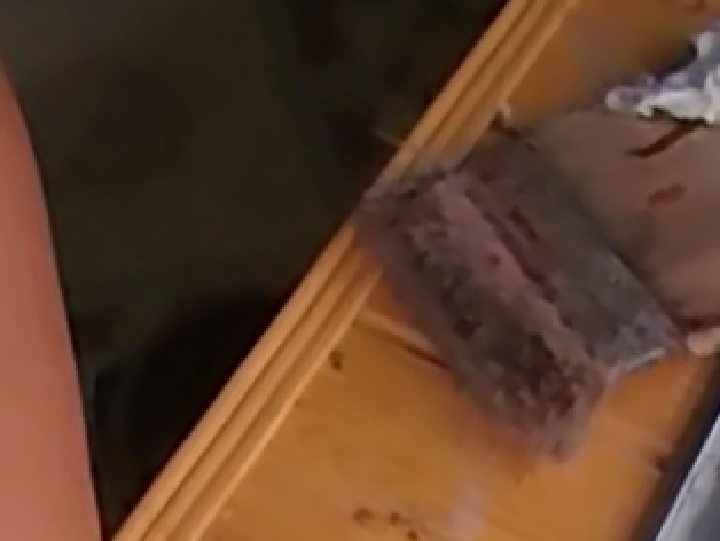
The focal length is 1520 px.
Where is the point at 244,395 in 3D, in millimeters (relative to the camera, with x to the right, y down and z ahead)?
(-34, 36, 442)

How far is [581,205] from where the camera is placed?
469 mm

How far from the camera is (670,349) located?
0.440 meters

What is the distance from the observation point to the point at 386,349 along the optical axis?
45.7 cm

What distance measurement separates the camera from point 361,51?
1.801 m

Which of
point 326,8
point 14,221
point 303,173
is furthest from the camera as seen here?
point 326,8

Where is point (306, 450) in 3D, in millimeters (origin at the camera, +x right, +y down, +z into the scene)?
(-15, 52, 435)

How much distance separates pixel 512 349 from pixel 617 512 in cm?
5.5

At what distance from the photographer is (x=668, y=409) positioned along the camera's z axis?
0.444 m

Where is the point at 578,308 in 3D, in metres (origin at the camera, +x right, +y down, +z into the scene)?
(0.062, 0.011, 0.437)

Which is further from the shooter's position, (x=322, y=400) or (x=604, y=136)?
(x=604, y=136)

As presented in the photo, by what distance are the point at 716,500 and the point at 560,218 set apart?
3.74 inches

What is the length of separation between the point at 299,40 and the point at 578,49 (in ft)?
4.161

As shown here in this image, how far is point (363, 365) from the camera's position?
45.3 centimetres

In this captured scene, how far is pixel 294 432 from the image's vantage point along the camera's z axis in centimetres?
43.8

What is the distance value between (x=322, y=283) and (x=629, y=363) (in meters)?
0.097

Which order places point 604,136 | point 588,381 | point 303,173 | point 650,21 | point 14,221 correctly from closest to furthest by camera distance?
point 14,221 < point 588,381 < point 604,136 < point 650,21 < point 303,173

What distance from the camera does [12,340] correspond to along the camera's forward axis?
346mm

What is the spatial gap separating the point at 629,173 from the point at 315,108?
1267mm

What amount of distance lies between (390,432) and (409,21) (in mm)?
1375

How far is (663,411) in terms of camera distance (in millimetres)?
443

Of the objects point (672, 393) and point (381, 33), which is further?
point (381, 33)

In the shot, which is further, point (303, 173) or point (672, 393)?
point (303, 173)
